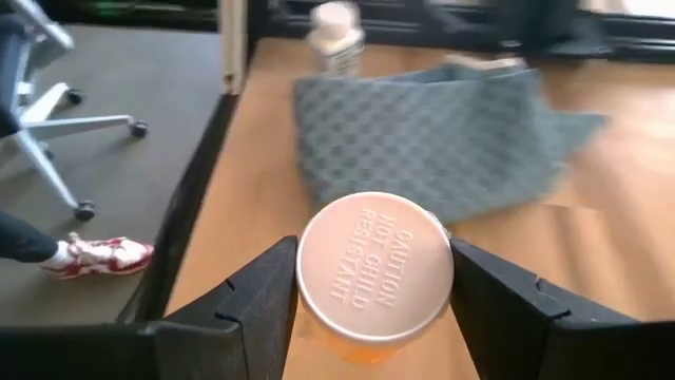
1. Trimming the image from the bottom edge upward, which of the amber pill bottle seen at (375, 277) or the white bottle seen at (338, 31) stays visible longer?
the white bottle
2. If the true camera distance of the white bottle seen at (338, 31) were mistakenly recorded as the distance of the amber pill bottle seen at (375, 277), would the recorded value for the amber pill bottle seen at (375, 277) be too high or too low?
too high
